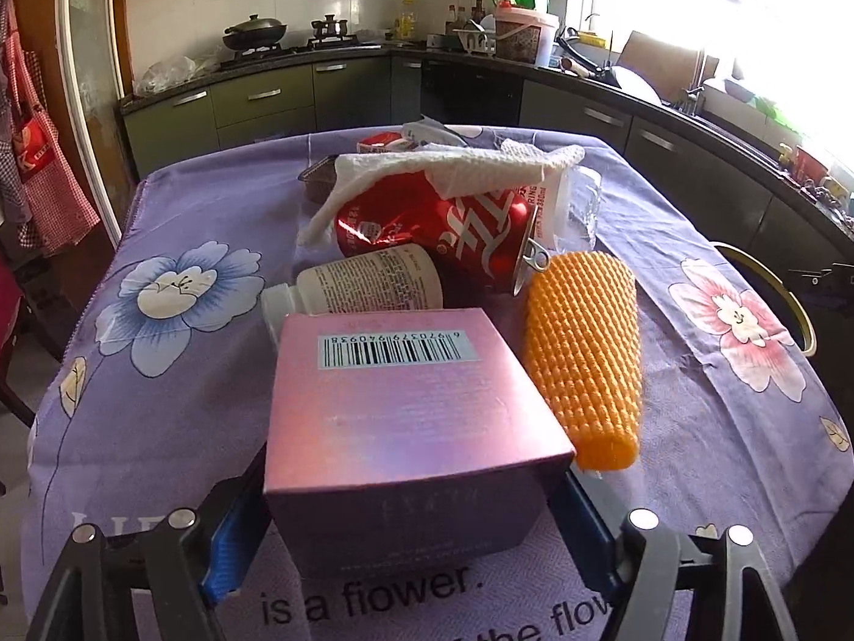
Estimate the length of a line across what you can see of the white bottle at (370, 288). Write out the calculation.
Actual span ≈ 8.3 cm
Edge pixels: (263, 313), (437, 273)
Span in the image = sqrt((437 - 263)^2 + (313 - 273)^2) = 179 px
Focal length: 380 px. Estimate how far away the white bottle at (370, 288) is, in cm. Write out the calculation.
Depth = focal length * actual span / span in the image = 380 * 8.3 / 179 = 17.6 cm
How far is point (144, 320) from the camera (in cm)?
21.0
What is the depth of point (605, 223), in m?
0.311
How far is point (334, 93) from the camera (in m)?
1.432
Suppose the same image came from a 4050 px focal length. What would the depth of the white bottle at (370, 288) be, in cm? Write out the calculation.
Depth = focal length * actual span / span in the image = 4050 * 8.3 / 179 = 187.8 cm
